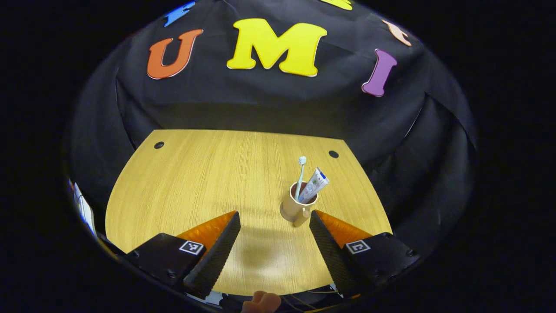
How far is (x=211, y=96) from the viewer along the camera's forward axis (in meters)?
0.38

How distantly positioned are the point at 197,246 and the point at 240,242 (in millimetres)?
243

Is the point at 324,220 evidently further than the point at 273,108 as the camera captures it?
No

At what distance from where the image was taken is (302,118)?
48.9 centimetres

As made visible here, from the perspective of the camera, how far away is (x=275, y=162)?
455 millimetres

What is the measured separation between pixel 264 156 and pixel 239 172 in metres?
0.11

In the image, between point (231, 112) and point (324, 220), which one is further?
point (231, 112)

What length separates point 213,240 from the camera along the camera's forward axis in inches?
3.08

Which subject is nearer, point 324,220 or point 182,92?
point 324,220

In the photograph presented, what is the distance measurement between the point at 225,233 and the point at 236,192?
266 mm

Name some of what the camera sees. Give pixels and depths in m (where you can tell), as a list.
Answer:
- toothpaste (315, 186)
- cup (298, 204): 0.259 m
- toothbrush (300, 172)
- wooden counter (195, 182): 0.343 m

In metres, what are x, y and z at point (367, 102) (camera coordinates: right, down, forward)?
(0.357, -0.253, 0.420)

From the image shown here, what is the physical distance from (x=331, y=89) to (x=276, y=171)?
1.184 ft

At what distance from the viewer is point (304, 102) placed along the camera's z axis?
0.43 metres

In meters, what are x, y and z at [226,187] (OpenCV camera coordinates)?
(-0.137, 0.087, 0.355)

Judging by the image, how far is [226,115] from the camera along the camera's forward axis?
1.486 ft

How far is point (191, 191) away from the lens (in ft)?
1.05

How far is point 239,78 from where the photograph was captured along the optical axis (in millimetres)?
345
